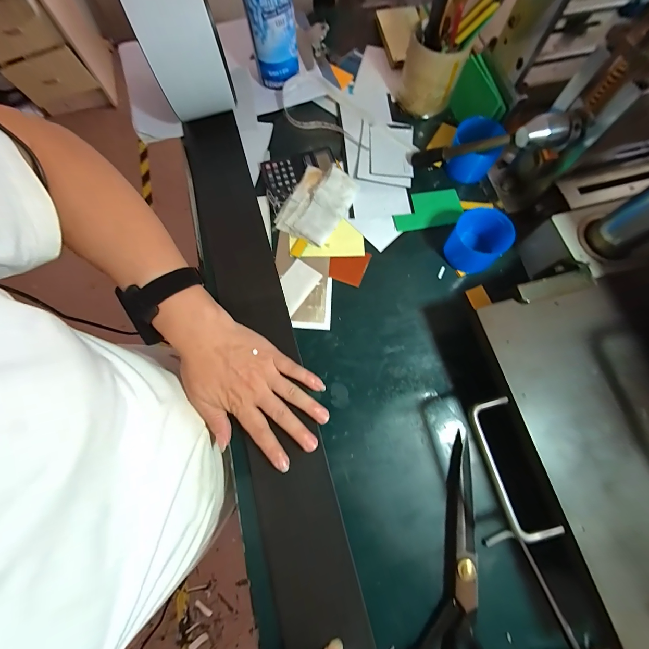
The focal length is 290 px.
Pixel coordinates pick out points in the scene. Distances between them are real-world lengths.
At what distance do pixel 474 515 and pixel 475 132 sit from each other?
0.472 m

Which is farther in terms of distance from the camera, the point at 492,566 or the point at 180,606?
the point at 180,606

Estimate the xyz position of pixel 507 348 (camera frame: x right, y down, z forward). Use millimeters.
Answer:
(178, 24, 284)

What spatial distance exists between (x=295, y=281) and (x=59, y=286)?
0.872 ft

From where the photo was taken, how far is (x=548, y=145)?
317 millimetres

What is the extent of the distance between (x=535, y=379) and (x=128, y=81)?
764mm

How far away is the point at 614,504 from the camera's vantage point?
0.242 meters

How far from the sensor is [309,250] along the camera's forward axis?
38.6 cm

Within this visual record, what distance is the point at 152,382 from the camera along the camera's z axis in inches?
11.09

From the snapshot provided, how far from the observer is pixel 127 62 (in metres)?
0.490

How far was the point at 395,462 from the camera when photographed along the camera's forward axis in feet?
1.037

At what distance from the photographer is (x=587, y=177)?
1.115 feet

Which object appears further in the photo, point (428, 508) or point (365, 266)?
point (365, 266)

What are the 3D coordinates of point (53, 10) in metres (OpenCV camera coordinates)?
(-1.351, -1.567, 1.453)

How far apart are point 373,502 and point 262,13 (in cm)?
59.8

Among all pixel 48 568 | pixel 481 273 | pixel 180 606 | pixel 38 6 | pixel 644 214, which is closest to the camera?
pixel 48 568

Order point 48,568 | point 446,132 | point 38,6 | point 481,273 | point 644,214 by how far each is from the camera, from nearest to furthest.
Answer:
1. point 48,568
2. point 644,214
3. point 481,273
4. point 446,132
5. point 38,6

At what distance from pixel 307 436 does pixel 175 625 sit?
1.259m

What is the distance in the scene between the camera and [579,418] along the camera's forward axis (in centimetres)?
26.3

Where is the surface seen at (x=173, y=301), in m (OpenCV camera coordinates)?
(-0.148, -0.023, 0.285)

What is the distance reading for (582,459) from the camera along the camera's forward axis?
0.829 feet

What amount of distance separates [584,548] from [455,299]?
254mm

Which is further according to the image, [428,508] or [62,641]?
[428,508]
